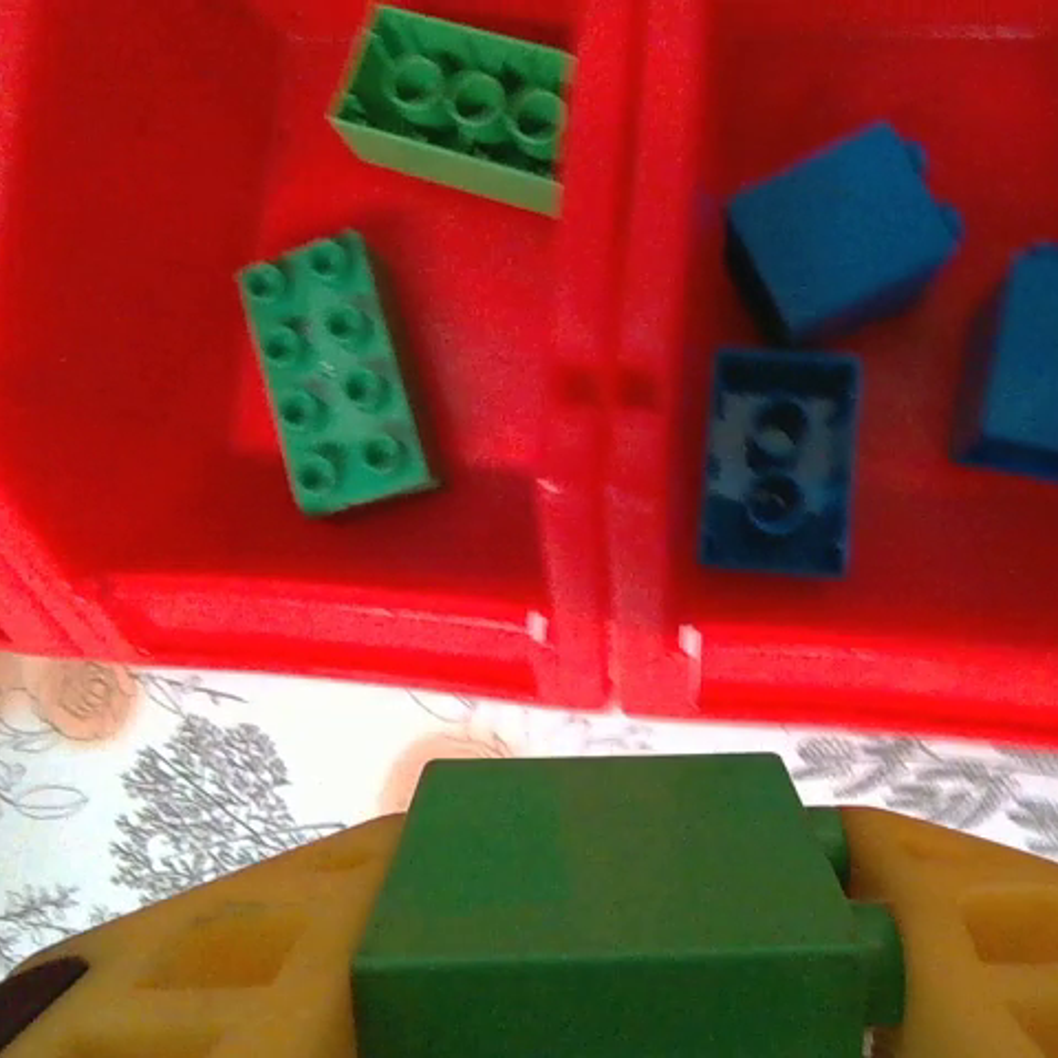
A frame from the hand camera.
Suppose something hits the green lego at 344,424 on the side opposite the blue brick at 840,241. Does the green lego at 344,424 move left or right in the image? right
Suppose the robot spins its wrist half a turn around the camera's viewing axis. Would the green lego at 344,424 then appear left or right of the blue brick at 840,241? right
A person stands in front of the camera, facing it. Which of their hands, left or right, is nearer to the bright red plastic tray at 124,153? right
